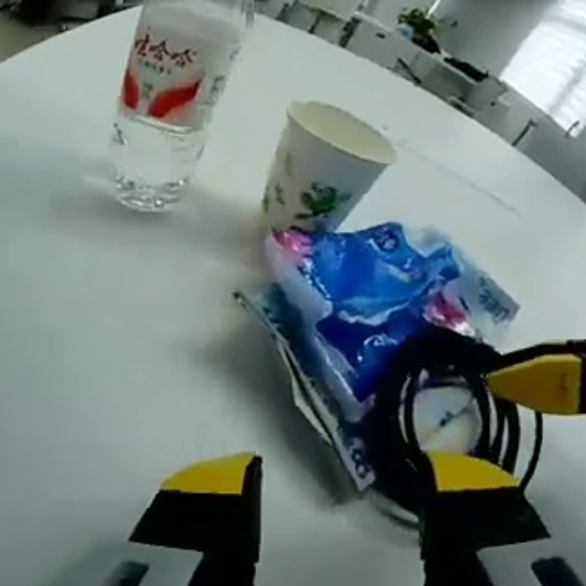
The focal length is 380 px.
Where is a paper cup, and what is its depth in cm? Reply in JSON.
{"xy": [332, 155], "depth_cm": 19.5}
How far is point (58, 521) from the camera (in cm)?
9.2
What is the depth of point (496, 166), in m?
0.766
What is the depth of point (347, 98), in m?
0.559
